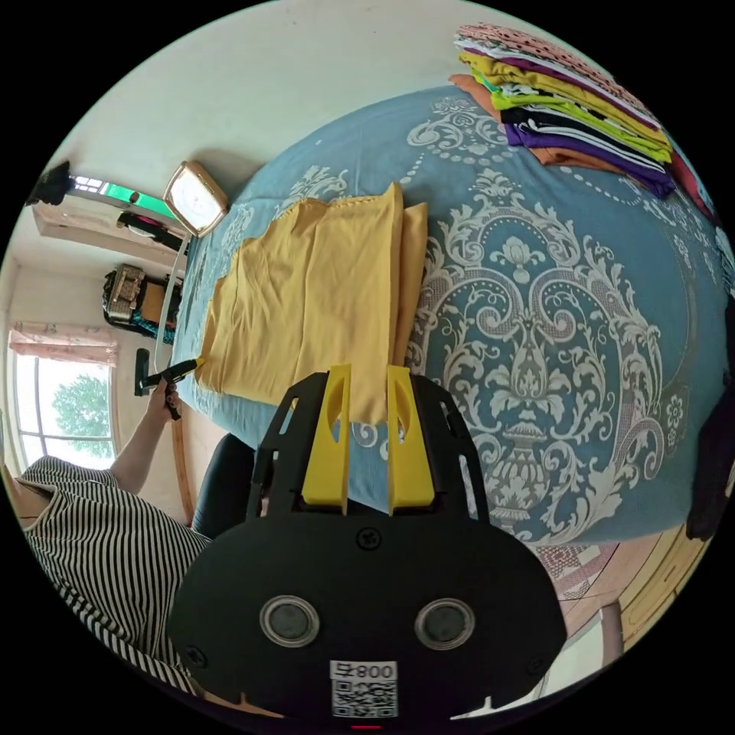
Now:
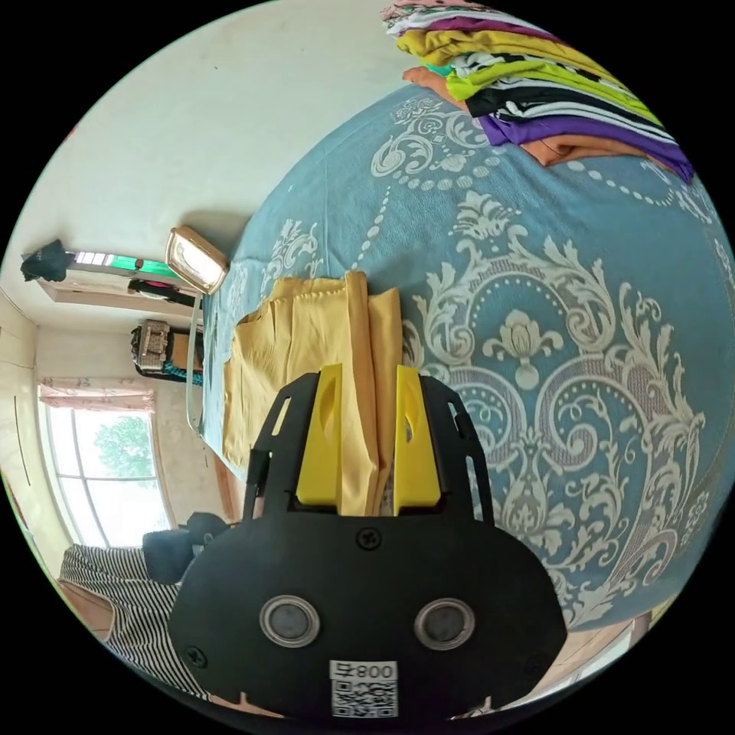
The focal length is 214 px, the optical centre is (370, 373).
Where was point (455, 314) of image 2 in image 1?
[470, 235]
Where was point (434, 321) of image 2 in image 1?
[453, 238]
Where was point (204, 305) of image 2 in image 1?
[191, 249]
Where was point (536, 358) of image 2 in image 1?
[527, 265]
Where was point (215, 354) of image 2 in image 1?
[197, 294]
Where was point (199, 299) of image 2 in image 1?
[186, 242]
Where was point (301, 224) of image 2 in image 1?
[329, 170]
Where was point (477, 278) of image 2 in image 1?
[488, 216]
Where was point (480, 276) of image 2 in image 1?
[490, 215]
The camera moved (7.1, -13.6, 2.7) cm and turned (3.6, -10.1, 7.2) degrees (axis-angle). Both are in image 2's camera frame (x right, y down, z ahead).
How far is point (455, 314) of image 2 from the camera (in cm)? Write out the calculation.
In image 1: (470, 235)
Lens distortion: too large to triangulate
Depth ≈ 20.1 cm
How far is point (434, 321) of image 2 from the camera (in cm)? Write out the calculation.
In image 1: (453, 238)
Lens distortion: too large to triangulate
Depth ≈ 21.7 cm
